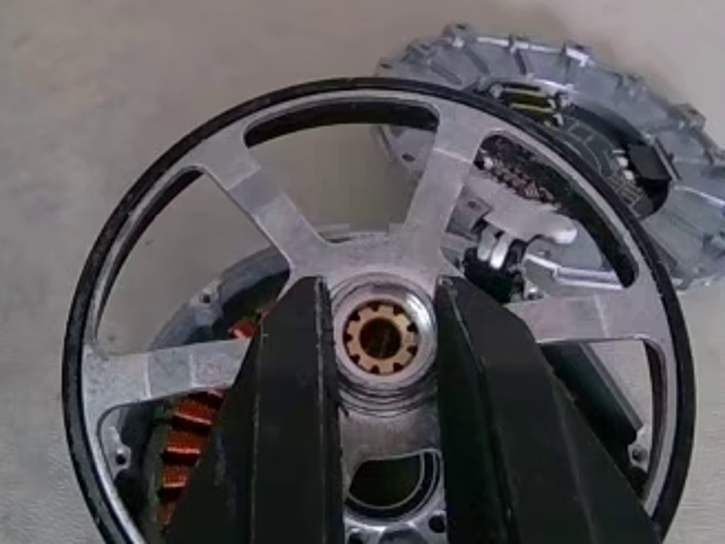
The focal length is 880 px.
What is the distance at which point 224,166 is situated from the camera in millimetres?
109

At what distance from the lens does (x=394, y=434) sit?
99mm

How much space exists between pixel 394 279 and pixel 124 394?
0.117 feet

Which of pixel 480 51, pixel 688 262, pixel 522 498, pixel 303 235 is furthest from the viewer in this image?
pixel 480 51

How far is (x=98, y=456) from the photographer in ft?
0.332

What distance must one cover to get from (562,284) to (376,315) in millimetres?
78

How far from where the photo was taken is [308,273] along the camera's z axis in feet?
0.345

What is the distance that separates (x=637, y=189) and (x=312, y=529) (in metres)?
0.159

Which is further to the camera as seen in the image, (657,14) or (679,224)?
(657,14)

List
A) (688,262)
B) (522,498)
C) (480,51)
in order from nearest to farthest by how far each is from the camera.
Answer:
(522,498) → (688,262) → (480,51)

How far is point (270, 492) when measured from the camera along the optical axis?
0.227ft

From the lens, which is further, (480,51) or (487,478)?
(480,51)

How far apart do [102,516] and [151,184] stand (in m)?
0.041

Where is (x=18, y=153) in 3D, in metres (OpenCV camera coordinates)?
(-0.086, -0.030, 0.211)

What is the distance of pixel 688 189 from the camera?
0.673 feet

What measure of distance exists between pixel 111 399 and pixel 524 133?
63mm

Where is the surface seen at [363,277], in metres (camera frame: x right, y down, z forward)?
(0.000, 0.000, 0.104)

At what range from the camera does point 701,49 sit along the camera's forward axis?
24.8cm

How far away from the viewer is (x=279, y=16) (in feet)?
0.806

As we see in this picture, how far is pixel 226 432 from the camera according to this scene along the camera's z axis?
7.6 centimetres

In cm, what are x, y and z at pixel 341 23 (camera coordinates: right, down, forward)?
(-0.6, -7.2, 24.6)

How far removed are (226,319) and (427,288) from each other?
44mm

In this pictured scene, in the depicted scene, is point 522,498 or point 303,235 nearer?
point 522,498
